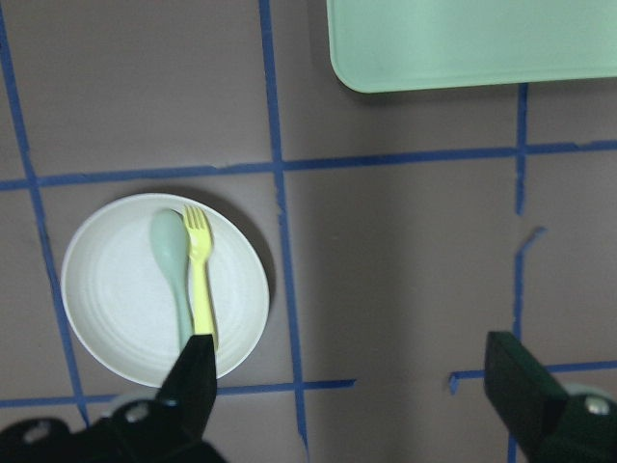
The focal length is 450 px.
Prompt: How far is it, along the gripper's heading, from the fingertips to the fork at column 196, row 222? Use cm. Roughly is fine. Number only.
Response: 28

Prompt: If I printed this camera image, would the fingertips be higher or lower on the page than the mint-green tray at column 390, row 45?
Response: lower

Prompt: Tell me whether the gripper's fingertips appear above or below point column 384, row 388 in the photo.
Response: above

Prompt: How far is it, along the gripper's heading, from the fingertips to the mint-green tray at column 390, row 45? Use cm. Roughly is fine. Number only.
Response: 29

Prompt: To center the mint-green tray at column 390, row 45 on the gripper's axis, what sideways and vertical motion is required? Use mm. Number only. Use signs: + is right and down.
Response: (50, -151)

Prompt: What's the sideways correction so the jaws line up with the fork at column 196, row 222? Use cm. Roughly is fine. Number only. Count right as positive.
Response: -14

